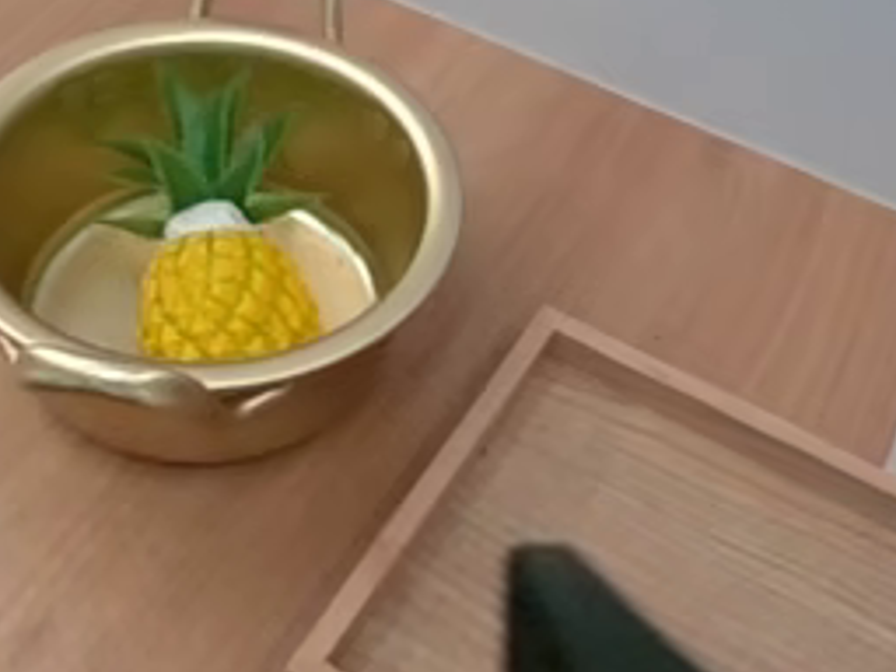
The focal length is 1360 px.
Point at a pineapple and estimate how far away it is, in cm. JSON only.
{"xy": [222, 292], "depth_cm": 41.8}
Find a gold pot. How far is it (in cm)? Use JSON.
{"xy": [29, 173], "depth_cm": 47.0}
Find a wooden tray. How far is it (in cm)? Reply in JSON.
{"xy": [831, 589], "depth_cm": 41.5}
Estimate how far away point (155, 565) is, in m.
0.415
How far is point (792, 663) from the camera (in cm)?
39.7
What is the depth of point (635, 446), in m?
0.447
